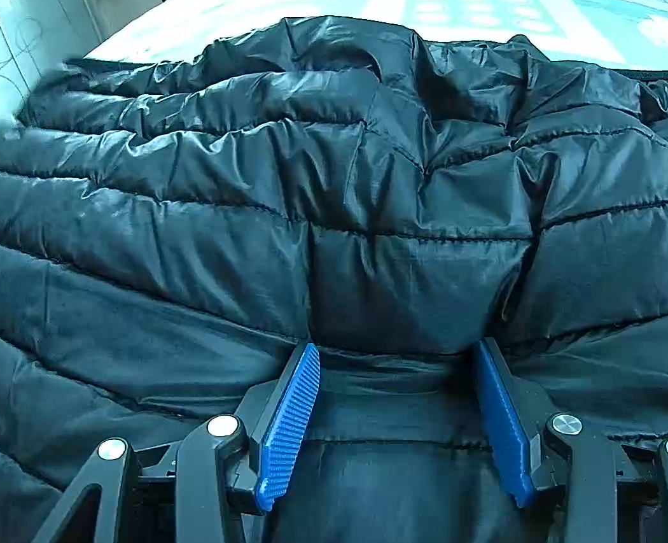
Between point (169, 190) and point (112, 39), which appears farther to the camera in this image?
point (112, 39)

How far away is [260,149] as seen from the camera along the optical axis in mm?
127

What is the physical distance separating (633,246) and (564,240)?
2.4cm

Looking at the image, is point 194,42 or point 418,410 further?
point 194,42

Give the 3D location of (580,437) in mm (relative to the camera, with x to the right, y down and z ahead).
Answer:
(48, 34, 62)

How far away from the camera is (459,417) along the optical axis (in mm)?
107

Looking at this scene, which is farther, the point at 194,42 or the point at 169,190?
the point at 194,42

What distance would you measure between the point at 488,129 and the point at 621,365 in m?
0.096

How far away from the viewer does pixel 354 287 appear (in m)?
0.117

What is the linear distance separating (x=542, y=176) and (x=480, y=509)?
0.343 feet

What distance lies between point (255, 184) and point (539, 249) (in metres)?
0.092

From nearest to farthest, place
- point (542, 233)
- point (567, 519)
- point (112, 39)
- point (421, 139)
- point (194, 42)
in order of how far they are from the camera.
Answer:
point (567, 519), point (542, 233), point (421, 139), point (194, 42), point (112, 39)

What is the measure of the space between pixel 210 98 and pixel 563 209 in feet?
0.459

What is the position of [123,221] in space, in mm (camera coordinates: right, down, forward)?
(-79, -17, 130)

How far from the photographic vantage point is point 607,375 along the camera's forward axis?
0.306ft

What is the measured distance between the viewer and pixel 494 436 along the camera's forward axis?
0.085 meters

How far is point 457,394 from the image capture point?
0.112 metres

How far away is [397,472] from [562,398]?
0.053 meters

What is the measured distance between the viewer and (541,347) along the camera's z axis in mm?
107

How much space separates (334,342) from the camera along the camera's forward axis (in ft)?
0.405

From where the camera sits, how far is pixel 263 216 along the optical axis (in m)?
0.124

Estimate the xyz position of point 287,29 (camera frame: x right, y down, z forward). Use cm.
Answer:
(-2.5, -10.9, 15.5)

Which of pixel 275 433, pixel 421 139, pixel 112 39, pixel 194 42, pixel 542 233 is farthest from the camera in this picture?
pixel 112 39
